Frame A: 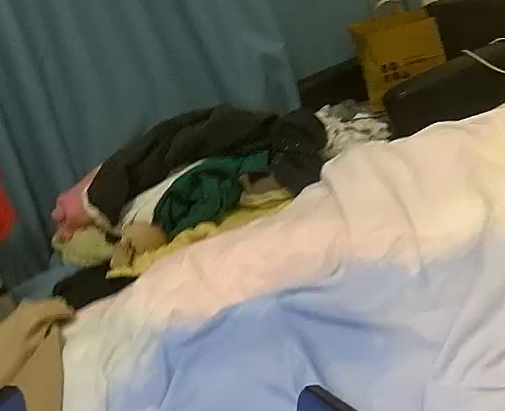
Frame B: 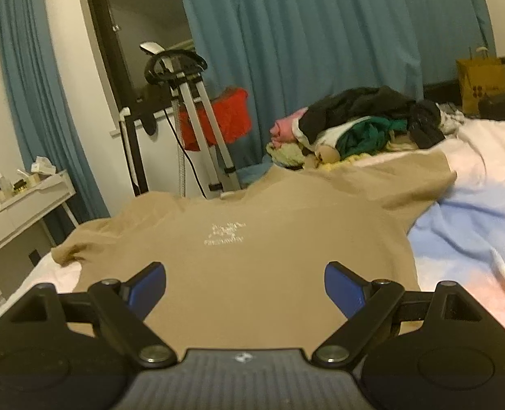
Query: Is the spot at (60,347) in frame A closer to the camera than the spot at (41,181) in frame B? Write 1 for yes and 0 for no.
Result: 1
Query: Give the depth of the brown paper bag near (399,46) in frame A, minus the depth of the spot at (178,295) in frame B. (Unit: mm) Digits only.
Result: 1118
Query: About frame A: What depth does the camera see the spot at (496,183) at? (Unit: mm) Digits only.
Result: 489
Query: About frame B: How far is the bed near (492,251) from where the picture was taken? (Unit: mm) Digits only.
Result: 251
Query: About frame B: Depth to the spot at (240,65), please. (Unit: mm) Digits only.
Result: 1397
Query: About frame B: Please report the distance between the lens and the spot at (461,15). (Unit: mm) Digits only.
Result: 1175
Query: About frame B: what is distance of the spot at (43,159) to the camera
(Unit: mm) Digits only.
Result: 1558
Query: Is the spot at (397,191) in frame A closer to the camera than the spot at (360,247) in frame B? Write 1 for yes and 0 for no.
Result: 0
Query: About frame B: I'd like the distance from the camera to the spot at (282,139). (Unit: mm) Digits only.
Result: 1308
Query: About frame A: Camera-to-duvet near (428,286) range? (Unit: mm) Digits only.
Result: 402
